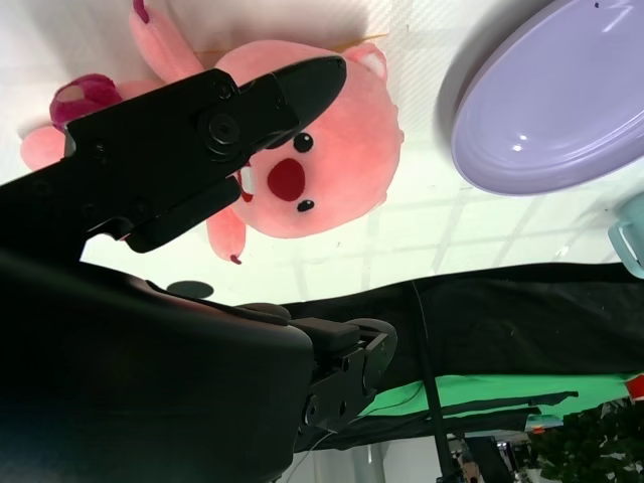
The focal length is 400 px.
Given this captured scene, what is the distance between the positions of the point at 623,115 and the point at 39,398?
0.410 m

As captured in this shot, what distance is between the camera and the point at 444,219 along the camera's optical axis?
447 mm

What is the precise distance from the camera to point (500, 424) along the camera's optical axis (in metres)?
1.298

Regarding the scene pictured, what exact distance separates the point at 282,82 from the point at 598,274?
105.4 cm

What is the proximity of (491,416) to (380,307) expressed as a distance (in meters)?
0.660

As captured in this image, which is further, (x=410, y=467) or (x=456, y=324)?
(x=410, y=467)

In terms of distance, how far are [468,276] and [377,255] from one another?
0.499 meters

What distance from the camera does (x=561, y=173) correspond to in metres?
0.361

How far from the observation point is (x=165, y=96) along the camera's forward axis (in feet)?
0.257

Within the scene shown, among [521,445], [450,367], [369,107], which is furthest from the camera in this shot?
[521,445]

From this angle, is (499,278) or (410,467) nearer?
(499,278)

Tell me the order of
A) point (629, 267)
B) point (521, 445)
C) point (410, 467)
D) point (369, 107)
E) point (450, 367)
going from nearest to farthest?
point (369, 107)
point (629, 267)
point (450, 367)
point (410, 467)
point (521, 445)

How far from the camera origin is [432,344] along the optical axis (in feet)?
2.863

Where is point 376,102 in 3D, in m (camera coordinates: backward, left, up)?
(-0.215, -0.028, 0.077)

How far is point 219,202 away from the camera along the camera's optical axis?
0.303 feet

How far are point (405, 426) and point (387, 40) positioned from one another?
3.365 feet

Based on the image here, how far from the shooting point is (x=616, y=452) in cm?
373.9

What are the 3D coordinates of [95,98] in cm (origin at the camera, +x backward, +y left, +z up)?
(-19.6, 11.5, 7.3)

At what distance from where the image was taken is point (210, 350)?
0.068m

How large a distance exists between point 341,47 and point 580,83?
185 mm

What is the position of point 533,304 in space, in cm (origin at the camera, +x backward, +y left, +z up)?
(-88.7, -47.0, -13.5)

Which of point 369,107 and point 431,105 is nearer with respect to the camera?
point 369,107

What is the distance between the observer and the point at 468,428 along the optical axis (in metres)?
1.284
